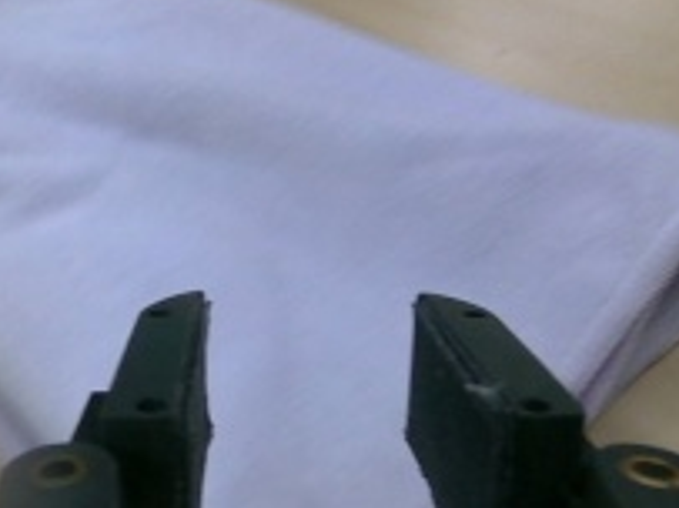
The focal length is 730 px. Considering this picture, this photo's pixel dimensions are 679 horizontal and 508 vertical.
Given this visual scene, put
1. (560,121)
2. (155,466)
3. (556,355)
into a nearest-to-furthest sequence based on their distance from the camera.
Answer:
(155,466) → (556,355) → (560,121)

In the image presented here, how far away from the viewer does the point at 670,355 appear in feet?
0.667

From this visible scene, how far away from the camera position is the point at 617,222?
0.207 meters

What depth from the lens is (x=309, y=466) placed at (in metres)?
0.173

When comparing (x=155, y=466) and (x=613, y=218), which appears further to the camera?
(x=613, y=218)

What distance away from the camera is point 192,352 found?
86 mm

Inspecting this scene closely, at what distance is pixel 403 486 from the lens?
0.167 metres

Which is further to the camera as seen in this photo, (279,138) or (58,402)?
(279,138)

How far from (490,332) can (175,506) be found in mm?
43

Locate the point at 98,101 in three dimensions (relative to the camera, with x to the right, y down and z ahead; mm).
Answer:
(-99, -62, 291)

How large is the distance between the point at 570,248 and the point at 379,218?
57mm

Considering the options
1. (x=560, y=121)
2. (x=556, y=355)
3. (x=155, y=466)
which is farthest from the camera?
(x=560, y=121)

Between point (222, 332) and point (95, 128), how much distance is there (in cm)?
12.4

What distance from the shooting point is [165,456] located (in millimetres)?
70

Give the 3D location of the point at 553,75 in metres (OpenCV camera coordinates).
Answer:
(0.080, -0.068, 0.297)

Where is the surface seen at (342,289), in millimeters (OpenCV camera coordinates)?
(0, 11, 215)

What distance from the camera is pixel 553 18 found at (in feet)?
1.060

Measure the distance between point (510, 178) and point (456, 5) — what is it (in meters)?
0.142

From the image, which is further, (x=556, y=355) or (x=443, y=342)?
(x=556, y=355)

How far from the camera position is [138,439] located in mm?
70

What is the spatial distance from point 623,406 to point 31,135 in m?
0.231

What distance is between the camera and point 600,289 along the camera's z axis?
19.3cm

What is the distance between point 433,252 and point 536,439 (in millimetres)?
149
